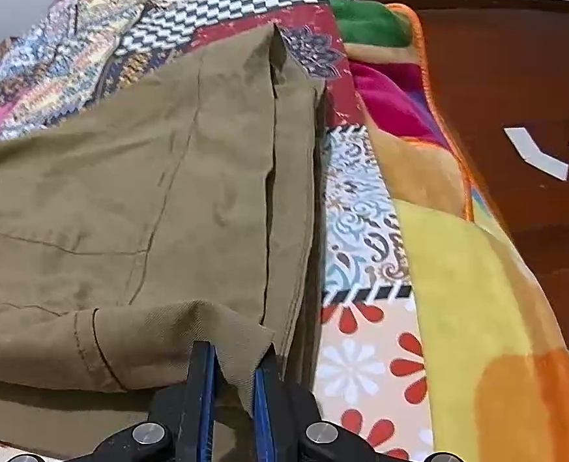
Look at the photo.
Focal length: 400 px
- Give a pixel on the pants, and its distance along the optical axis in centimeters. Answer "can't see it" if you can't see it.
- (83, 205), 22.0 centimetres
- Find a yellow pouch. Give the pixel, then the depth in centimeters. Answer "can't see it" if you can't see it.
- can't see it
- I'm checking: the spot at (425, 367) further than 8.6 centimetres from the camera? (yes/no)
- yes
